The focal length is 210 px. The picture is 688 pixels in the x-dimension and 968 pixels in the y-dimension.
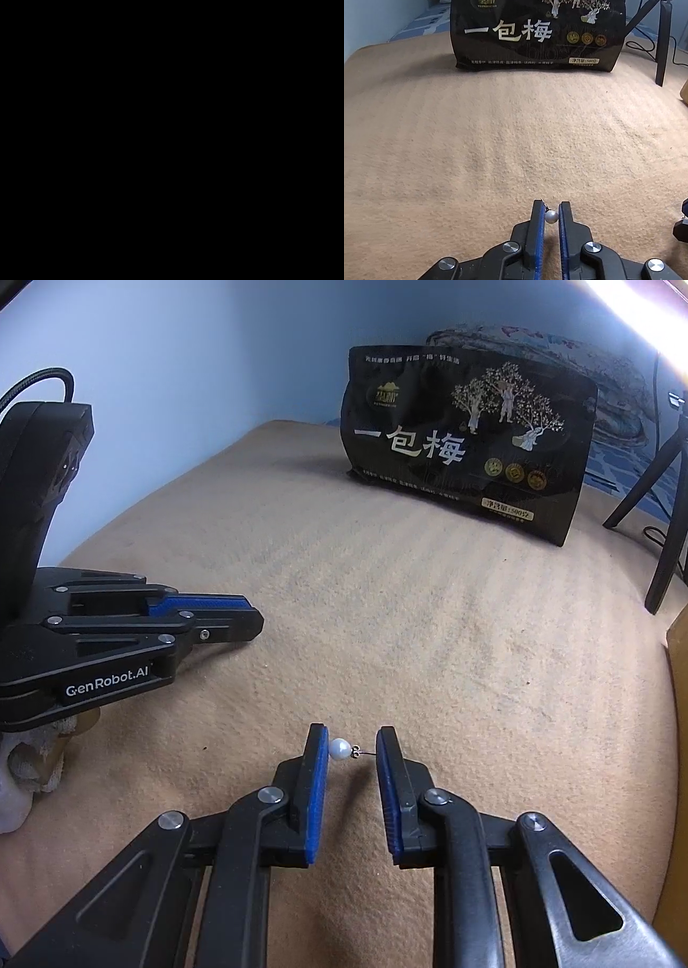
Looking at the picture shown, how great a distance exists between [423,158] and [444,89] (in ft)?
0.34

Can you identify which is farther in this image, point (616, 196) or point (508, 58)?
point (508, 58)

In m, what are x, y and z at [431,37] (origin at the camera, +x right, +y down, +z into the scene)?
(-0.183, -0.211, 0.365)

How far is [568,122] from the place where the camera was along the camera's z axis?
0.20 metres

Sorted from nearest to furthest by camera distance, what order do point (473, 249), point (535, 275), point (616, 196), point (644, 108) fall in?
point (535, 275) < point (473, 249) < point (616, 196) < point (644, 108)

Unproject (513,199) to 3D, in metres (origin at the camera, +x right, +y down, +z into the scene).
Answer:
(-0.002, 0.041, 0.140)

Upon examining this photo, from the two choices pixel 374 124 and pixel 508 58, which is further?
pixel 508 58

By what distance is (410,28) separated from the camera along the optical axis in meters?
0.53

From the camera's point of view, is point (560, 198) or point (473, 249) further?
point (560, 198)

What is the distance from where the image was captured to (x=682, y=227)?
0.09 m

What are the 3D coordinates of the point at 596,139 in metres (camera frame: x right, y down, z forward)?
(0.074, -0.001, 0.180)

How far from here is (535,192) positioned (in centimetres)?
14.4

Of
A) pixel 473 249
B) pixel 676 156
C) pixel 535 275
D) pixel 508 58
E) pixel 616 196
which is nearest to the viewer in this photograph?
pixel 535 275

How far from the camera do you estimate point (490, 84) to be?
237 mm

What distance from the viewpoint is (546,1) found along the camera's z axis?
218 mm

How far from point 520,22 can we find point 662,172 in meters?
0.24

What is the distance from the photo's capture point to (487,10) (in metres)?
0.22

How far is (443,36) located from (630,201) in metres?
0.42

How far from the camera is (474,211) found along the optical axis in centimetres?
13.3

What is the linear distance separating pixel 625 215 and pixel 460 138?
0.492 feet

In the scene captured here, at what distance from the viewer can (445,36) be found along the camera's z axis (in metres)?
0.36

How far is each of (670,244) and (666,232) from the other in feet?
0.04

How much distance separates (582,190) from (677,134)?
154mm
